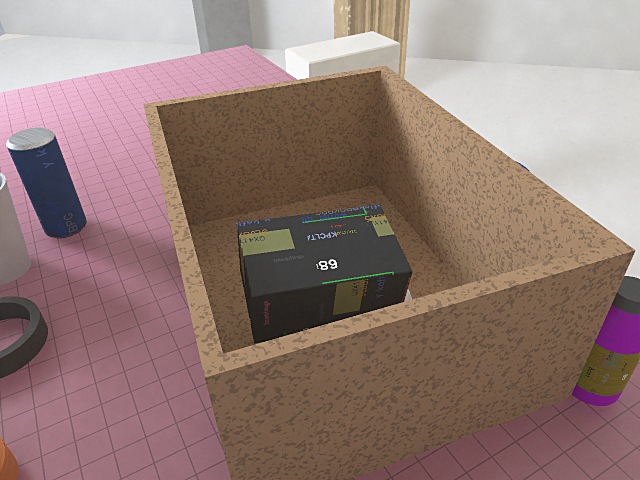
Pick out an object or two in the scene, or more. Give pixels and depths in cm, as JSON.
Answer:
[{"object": "box", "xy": [319, 269], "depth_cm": 40.4}, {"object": "bottle", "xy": [613, 349], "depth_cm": 41.6}]

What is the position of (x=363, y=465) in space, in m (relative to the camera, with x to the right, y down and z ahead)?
(0.034, 0.176, 0.406)

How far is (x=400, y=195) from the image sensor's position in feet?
2.22

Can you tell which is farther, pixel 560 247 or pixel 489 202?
pixel 489 202

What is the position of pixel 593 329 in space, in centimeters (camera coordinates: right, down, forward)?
(21.4, 7.0, 40.6)

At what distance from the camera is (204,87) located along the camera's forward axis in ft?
3.51

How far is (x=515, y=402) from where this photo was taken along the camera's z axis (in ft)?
1.42

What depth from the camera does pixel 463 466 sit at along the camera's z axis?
417 mm

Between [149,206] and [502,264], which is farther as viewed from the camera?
[149,206]

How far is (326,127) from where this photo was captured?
66.7 centimetres

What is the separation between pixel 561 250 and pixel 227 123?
39.3cm

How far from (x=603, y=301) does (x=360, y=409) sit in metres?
0.20

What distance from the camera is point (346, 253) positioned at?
1.370 ft

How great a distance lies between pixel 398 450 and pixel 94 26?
4.29m

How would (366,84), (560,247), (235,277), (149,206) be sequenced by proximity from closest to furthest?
(560,247), (235,277), (366,84), (149,206)

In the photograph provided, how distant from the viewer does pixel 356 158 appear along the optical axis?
71.1cm

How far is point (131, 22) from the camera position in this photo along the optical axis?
12.480 feet

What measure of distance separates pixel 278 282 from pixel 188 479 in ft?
0.58
